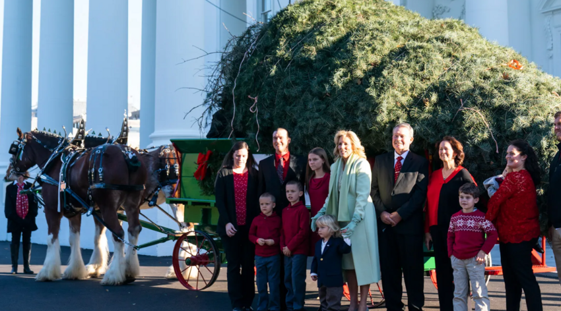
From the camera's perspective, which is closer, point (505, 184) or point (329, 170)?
point (505, 184)

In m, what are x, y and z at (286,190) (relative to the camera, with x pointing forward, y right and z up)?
(6.06, 0.06, -0.37)

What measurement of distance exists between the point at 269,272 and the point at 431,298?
2.30 meters

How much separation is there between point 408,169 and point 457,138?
0.54m

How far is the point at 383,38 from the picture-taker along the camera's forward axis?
19.4 feet

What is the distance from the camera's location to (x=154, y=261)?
11453 millimetres

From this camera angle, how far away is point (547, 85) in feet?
18.1

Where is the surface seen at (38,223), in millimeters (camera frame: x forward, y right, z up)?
(16984, -7051, -1972)

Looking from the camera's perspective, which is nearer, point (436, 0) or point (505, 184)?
point (505, 184)

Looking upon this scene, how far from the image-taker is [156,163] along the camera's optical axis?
9.02 metres

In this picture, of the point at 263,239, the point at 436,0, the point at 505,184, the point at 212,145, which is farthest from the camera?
the point at 436,0

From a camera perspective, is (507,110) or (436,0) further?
(436,0)

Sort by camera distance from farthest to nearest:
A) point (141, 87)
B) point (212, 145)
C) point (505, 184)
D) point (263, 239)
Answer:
point (141, 87)
point (212, 145)
point (263, 239)
point (505, 184)

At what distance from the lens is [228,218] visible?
20.3 ft

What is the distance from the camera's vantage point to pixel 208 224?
7.70 m

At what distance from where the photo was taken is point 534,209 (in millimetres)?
5070

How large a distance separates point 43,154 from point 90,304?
3.51 metres

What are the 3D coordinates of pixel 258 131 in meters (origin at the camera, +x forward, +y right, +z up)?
(6.59, -0.25, 0.27)

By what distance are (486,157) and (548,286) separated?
3.42 m

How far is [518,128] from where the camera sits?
522 centimetres

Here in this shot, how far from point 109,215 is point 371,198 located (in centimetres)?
428

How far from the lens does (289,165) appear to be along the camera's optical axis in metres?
6.15

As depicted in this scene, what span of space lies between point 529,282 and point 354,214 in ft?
5.35
